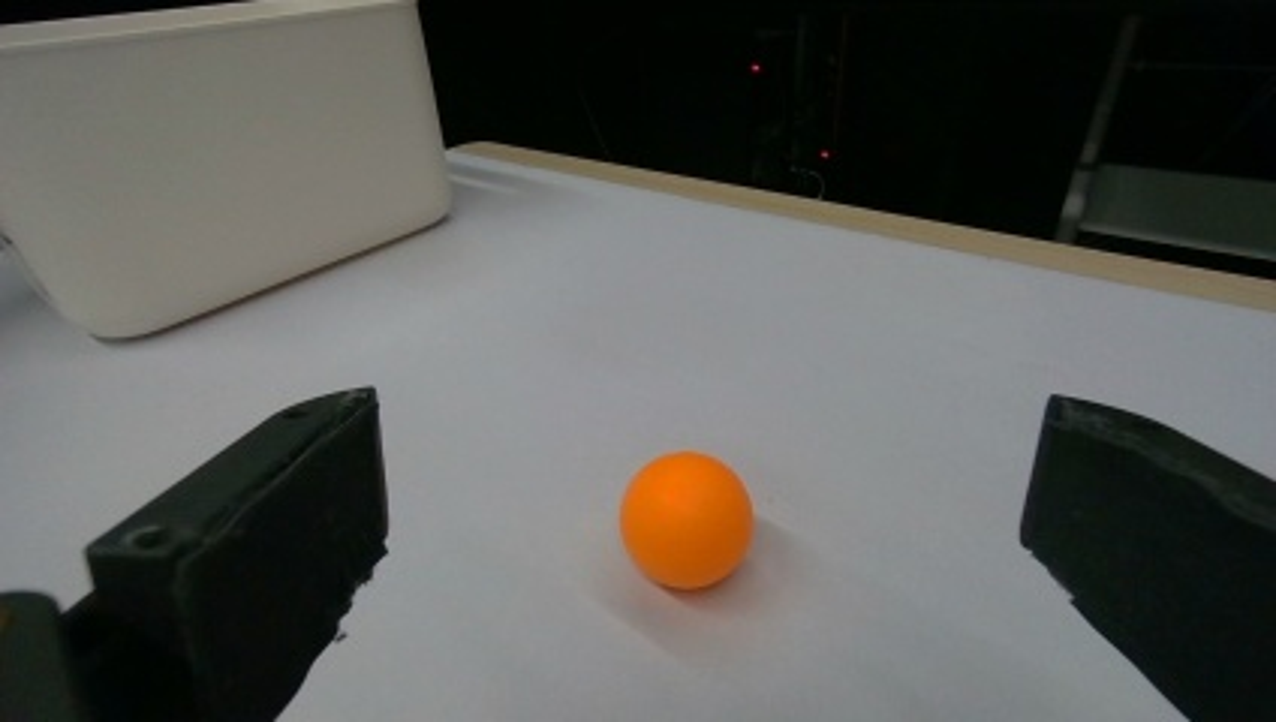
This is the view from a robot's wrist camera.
- If the robot turned its wrist camera as little as possible so that the bin near 209,148 just slipped out of view, would it turn right or left?
- Right
- Would rotating the camera to the right push the bin near 209,148 further from the centre of view?
- Yes
